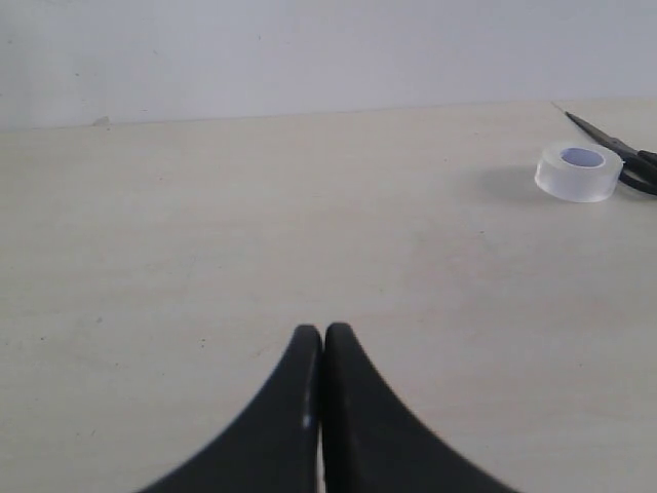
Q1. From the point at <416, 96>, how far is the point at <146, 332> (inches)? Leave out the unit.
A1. 17.9

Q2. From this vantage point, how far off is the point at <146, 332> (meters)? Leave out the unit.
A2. 0.356

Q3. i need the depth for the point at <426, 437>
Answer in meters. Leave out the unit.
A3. 0.073

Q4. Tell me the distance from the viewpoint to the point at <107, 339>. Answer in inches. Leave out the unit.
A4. 13.9

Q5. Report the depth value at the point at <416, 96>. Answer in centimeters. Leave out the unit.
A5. 65.5

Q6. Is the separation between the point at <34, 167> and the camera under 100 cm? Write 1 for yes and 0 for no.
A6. 1

